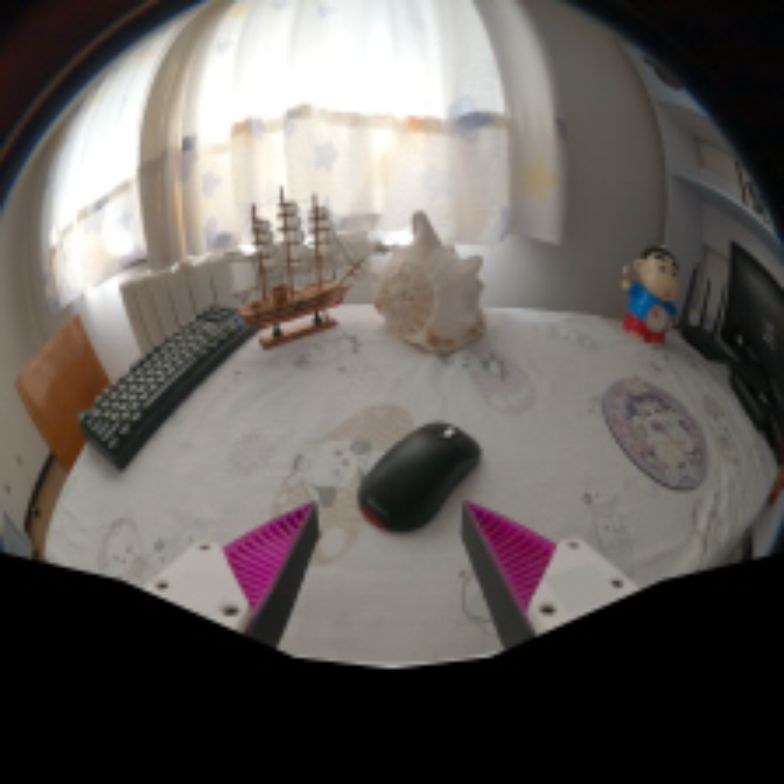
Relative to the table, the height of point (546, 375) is 0 cm.
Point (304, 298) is 6 cm above the table.
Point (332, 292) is 6 cm above the table.
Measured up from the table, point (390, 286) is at 7 cm.
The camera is 23 cm above the table.
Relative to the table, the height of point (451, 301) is 7 cm.
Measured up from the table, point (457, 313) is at 5 cm.
